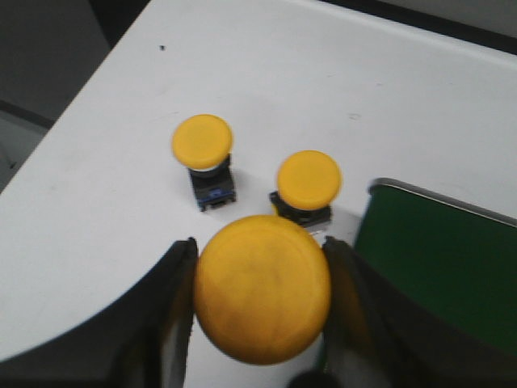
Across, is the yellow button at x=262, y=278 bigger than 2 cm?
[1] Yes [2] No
1
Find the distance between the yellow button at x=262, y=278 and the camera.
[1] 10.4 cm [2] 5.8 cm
1
